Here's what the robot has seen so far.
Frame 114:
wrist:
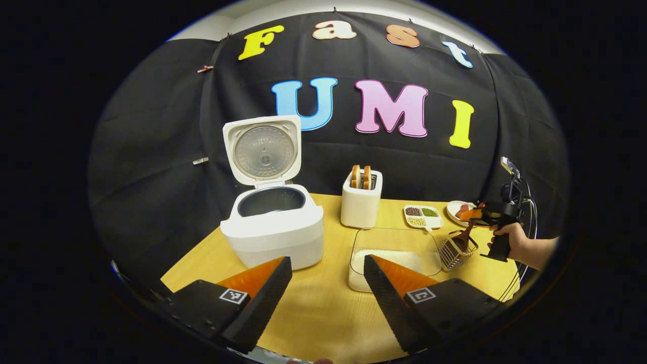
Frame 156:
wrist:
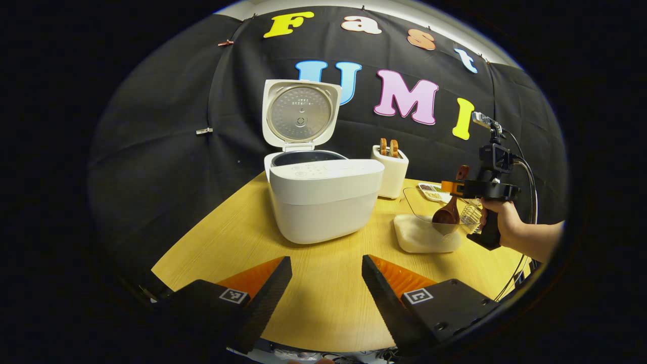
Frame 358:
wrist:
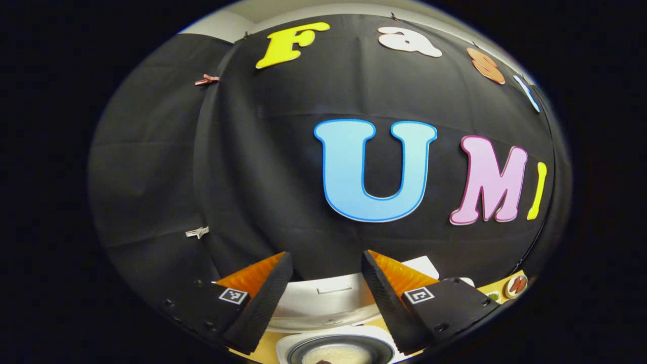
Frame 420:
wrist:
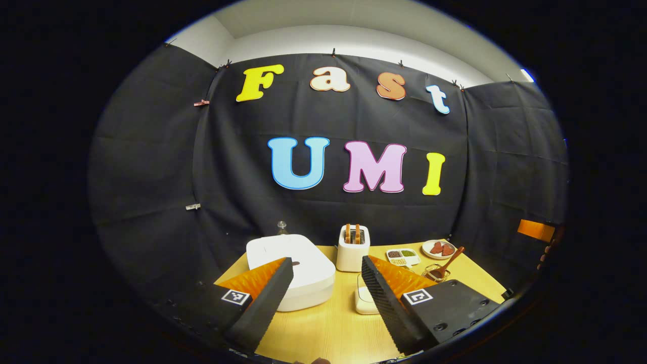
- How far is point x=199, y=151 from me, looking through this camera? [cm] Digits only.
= 76.1
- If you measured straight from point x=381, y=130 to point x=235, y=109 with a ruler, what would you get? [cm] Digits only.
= 89.6
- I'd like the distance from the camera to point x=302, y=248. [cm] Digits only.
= 51.1
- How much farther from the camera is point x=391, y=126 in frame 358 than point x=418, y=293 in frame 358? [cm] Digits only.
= 31.8
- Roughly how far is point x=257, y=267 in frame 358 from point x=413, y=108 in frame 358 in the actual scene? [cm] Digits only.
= 50.5
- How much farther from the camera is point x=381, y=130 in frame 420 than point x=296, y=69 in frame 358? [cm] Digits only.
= 40.7
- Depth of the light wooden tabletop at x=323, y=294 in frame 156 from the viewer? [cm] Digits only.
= 22.5
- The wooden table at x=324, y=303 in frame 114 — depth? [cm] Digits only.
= 27.8
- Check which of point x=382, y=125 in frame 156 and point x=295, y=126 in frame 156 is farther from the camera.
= point x=382, y=125 in frame 156
